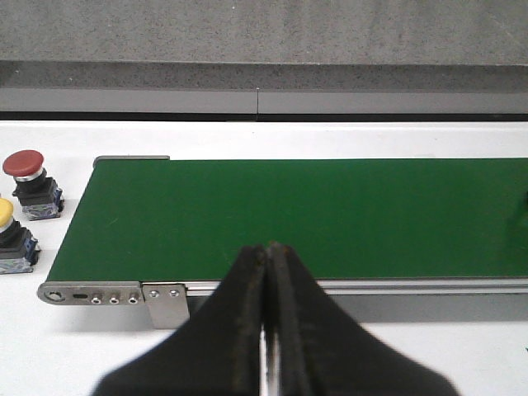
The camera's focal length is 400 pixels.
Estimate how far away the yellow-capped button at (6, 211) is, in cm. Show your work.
True size ~ 2.2 cm
Edge pixels: (6, 200), (6, 223)
Apparent size = 223 - 200 = 23 px
Distance = focal length * true size / apparent size = 400 * 2.2 / 23 = 38.3 cm
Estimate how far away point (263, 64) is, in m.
0.54
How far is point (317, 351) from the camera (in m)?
0.07
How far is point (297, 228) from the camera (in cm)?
35.3
